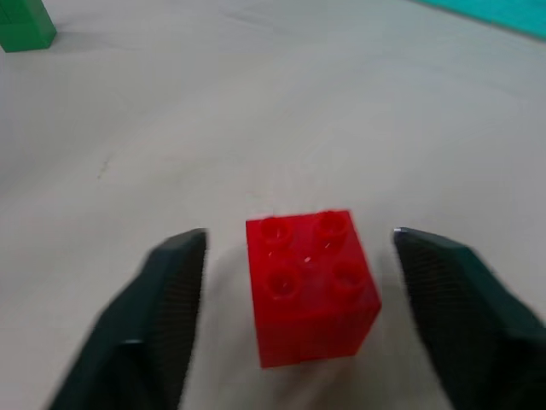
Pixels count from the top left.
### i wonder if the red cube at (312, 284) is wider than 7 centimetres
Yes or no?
no

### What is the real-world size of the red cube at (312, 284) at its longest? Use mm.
I'd say 44 millimetres.

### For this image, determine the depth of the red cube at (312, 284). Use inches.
Estimated at 3.3 inches.

